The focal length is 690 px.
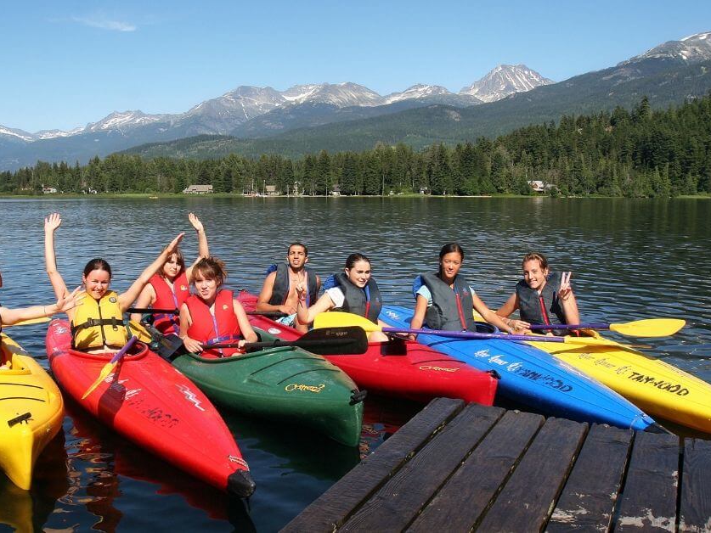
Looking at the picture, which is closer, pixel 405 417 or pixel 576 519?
pixel 576 519

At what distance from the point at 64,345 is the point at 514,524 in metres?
7.12

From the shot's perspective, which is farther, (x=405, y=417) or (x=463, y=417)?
(x=405, y=417)

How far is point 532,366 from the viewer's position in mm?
8911

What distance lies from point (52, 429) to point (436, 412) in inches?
147

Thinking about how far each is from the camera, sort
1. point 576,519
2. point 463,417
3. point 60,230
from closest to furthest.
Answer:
point 576,519 < point 463,417 < point 60,230

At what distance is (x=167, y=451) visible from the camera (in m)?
6.60

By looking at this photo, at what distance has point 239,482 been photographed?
5.83 m

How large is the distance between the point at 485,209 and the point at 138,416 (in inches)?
2674

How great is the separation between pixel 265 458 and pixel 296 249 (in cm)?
438

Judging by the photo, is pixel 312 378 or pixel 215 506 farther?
pixel 312 378

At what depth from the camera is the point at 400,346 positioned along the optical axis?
9124 mm

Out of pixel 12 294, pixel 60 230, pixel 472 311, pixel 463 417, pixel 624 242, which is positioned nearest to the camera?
pixel 463 417

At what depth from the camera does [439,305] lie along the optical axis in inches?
407

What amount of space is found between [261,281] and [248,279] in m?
0.70

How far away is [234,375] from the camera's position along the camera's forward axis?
26.4ft

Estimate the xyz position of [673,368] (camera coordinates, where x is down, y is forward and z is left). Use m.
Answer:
(1.32, 9.21, -4.08)

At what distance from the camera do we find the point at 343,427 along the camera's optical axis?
7.39 m

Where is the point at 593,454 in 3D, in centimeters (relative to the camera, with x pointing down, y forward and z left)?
(155, 585, -195)

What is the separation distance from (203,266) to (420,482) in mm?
4429

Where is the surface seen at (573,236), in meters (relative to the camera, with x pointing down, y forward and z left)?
(-1.63, 38.14, -11.72)

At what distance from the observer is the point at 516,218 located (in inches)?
2172

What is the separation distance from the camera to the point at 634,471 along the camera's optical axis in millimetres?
5569
